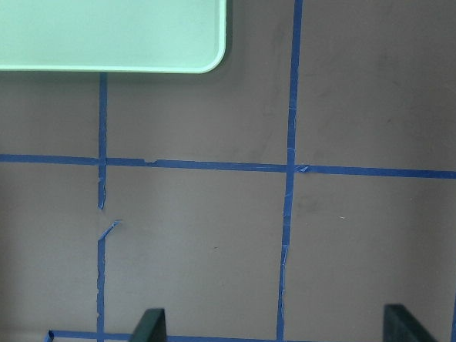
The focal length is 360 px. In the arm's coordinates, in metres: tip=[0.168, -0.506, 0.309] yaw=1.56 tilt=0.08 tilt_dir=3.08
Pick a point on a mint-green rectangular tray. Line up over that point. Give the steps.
Mint-green rectangular tray: at (105, 35)
Going straight down, the gripper lands at: (256, 224)
Error right in the picture ≈ -0.183 m
Error up in the picture ≈ 0.245 m
Picture right, in the arm's axes = (cos(yaw), sin(yaw)) = (cos(1.56), sin(1.56)) = (0.011, 1.000)
Picture up, in the arm's axes = (-sin(yaw), cos(yaw)) = (-1.000, 0.011)
Move = error right × picture right + error up × picture up = -0.183 × (0.011, 1.000) + 0.245 × (-1.000, 0.011) = (-0.247, -0.180) m
Target = tip + move = (0.168, -0.506) + (-0.247, -0.180) = (-0.079, -0.686) m
Distance to move = √((-0.247)² + (-0.180)²) = 0.306 m
Lined up already (within 0.02 m)? 0.306 ≥ 0.02, so no
